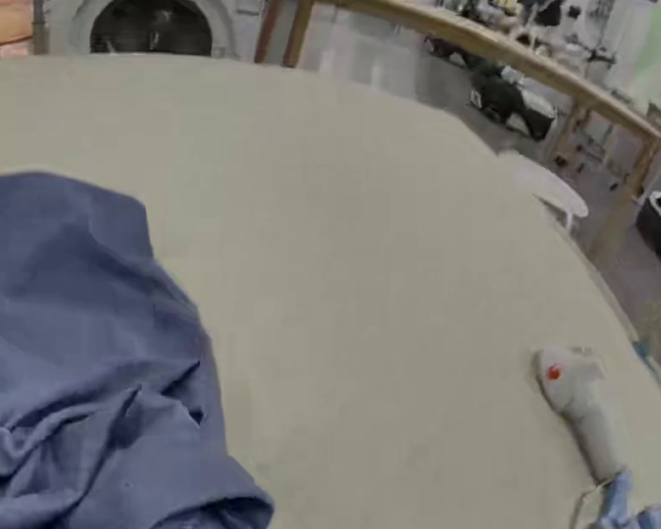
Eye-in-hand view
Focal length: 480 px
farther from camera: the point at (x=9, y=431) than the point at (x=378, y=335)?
Nope.
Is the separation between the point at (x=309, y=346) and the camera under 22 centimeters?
Nope.
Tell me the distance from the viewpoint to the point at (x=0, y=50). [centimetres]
128.3
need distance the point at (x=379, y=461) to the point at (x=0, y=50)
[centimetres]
171.1
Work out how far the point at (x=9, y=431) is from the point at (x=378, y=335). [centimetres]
27.9
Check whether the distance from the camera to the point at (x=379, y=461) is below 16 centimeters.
Nope.
